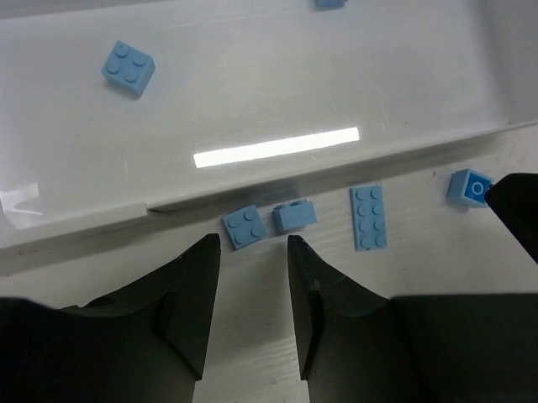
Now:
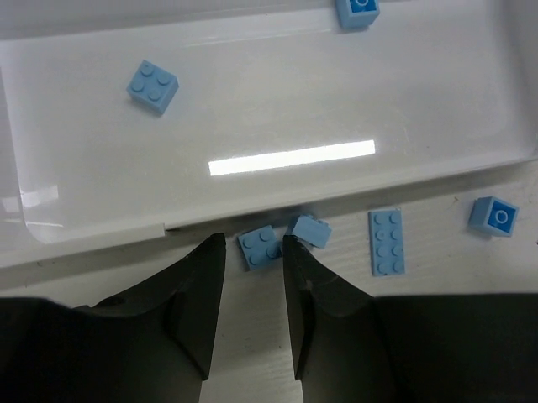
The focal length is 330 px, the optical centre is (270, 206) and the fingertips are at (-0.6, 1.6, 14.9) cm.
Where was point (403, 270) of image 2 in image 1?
[386, 244]
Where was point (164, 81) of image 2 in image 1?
[140, 62]
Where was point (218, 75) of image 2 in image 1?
[196, 56]
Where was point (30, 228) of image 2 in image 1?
[8, 215]
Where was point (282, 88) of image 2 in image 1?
[260, 67]
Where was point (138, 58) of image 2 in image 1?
[113, 38]
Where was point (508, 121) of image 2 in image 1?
[482, 94]
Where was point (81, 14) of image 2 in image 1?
out of view
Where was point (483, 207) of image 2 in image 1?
[460, 180]
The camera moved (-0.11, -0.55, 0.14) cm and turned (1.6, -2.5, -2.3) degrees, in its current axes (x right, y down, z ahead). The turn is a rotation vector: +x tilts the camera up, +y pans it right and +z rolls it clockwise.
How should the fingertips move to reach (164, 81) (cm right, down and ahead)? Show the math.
Match in image 1: (140, 62)
Lens distortion: small
With the camera's turn undone = (140, 62) rotated by (-1.6, 2.5, 2.3) degrees = (163, 70)
Disparity in y = 70 - 81 = -11 px
Pixels from centre = 70 - 206 = -136 px
Depth = (focal length * move down - pixels from centre * move ahead) / disparity = (330 * (-0.55) - (-136) * 0.14) / (-11) = (-181.5 - (-19.04)) / (-11) = -162.46 / (-11) = 14.8 cm
Right of the camera = (x - centre x) * depth / focal length = (164 - 270) * 14.8 / 330 = -4.8 cm
Down from the camera = (y - centre y) * depth / focal length = (81 - 206) * 14.8 / 330 = -5.6 cm
Offset = (right, down, depth) - fingertips = (-4.8, -5.6, 14.8) - (-0.6, 1.6, 14.9) = (-4.2, -7.2, -0.1) cm
If I closed now, would that point be between the fingertips? no
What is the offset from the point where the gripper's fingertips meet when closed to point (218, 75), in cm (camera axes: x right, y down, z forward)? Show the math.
Match in image 1: (196, 56)
Lens distortion: small
With the camera's turn undone = (196, 56) rotated by (-1.6, 2.5, 2.3) degrees = (218, 66)
Disparity in y = 66 - 75 = -9 px, too small to triangulate
Estimated depth ~ 15.4 cm
Right of the camera = (x - centre x) * depth / focal length = (218 - 270) * 15.4 / 330 = -2.4 cm
Down from the camera = (y - centre y) * depth / focal length = (75 - 206) * 15.4 / 330 = -6.1 cm
Offset = (right, down, depth) - fingertips = (-2.4, -6.1, 15.4) - (-0.6, 1.6, 14.9) = (-1.8, -7.7, 0.5) cm
If I closed now, would that point be between the fingertips? no
